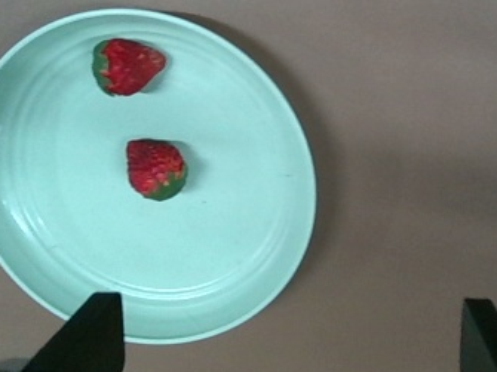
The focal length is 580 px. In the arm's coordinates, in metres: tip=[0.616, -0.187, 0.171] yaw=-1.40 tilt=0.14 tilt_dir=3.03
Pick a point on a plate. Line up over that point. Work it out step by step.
Plate: at (28, 240)
Where the gripper would land: (324, 152)
Error right in the image ≈ -0.178 m
Error up in the image ≈ -0.051 m
Image right, in the arm's axes = (cos(yaw), sin(yaw)) = (cos(-1.40), sin(-1.40)) = (0.170, -0.985)
Image up, in the arm's axes = (-sin(yaw), cos(yaw)) = (0.985, 0.170)
Move = error right * image right + error up * image up = -0.178 * (0.170, -0.985) + (-0.051) * (0.985, 0.170) = (-0.080, 0.167) m
Target = tip + move = (0.616, -0.187) + (-0.080, 0.167) = (0.536, -0.020) m
Distance to move = sqrt((-0.080)^2 + 0.167^2) = 0.185 m
Lined up before moving (within 0.02 m)? 0.185 >= 0.02, so no
